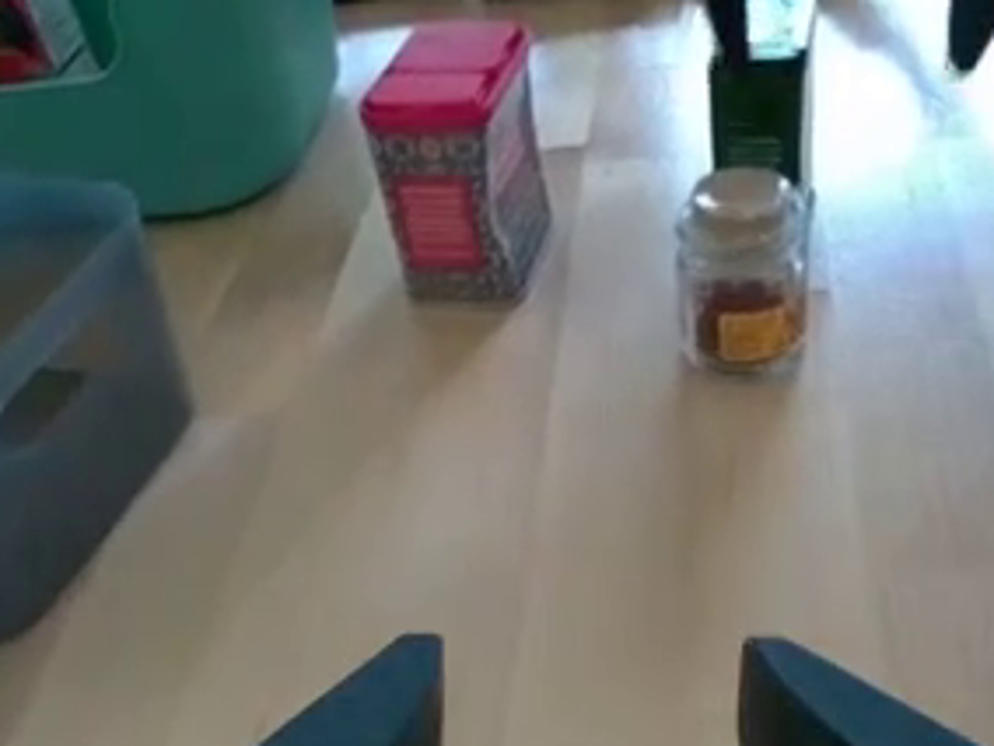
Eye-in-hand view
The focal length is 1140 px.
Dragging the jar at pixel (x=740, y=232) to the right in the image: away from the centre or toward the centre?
away from the centre

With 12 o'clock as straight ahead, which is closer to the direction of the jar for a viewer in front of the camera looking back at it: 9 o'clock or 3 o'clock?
9 o'clock

